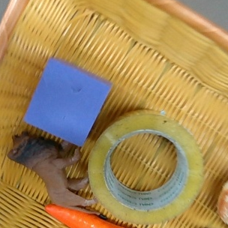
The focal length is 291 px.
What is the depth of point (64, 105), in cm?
25.5
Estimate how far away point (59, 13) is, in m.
0.27
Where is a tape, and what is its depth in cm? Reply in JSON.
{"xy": [146, 119], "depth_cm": 26.7}
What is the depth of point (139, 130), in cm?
27.0
